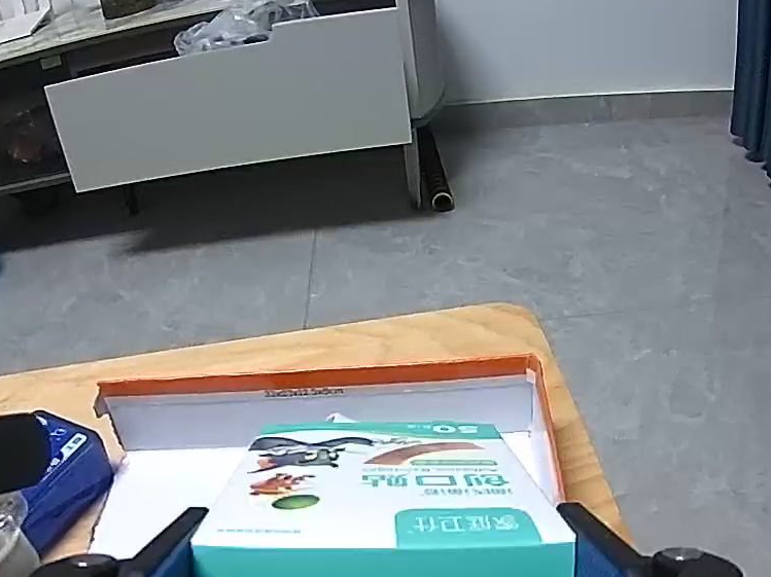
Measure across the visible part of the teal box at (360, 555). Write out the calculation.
Real span ≈ 6.3 cm
Endpoints: (192, 553), (575, 559)
Span in the image = √((575 − 192)² + (559 − 553)²) = 383 px
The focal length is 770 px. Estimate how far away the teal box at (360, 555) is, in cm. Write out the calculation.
Depth = focal length × real span ÷ span in the image = 770 × 6.3 ÷ 383 = 12.7 cm
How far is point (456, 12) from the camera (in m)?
1.605
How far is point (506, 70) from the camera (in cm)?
168.8
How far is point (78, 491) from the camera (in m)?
0.382
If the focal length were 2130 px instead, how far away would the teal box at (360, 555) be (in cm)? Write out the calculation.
Depth = focal length × real span ÷ span in the image = 2130 × 6.3 ÷ 383 = 35.0 cm
